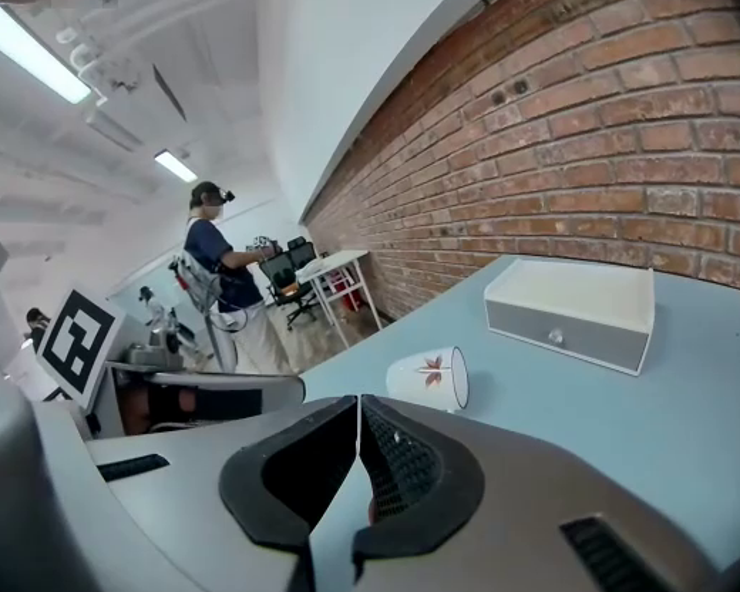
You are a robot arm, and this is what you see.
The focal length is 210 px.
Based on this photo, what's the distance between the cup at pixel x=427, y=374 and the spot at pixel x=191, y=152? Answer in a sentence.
The straight-line distance between the cup at pixel x=427, y=374 and the spot at pixel x=191, y=152 is 4.26 m.
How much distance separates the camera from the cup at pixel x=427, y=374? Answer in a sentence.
The camera is separated from the cup at pixel x=427, y=374 by 0.24 m.
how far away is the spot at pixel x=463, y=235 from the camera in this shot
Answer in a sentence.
The picture puts the spot at pixel x=463, y=235 at a depth of 0.75 m.
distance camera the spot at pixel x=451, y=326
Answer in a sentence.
The distance between the lens and the spot at pixel x=451, y=326 is 0.41 m.
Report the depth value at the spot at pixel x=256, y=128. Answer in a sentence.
The spot at pixel x=256, y=128 appears at a camera distance of 2.68 m.
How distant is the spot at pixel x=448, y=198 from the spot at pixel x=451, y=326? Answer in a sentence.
Measured point to point, the spot at pixel x=451, y=326 and the spot at pixel x=448, y=198 are 0.53 m apart.
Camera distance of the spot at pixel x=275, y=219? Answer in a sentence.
The picture puts the spot at pixel x=275, y=219 at a depth of 3.80 m.
